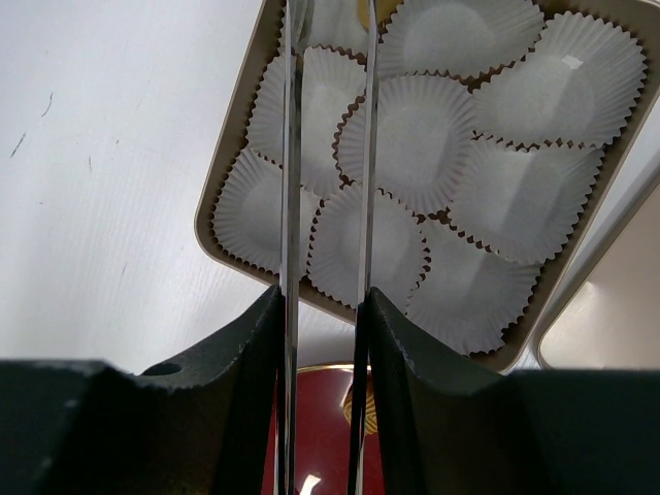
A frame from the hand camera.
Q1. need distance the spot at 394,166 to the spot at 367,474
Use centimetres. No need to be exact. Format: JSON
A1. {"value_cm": 21}

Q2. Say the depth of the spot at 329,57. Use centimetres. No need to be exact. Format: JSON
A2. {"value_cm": 23}

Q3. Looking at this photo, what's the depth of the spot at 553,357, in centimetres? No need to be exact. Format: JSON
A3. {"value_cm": 24}

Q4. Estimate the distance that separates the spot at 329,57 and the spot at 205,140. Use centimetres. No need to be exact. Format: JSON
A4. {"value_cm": 10}

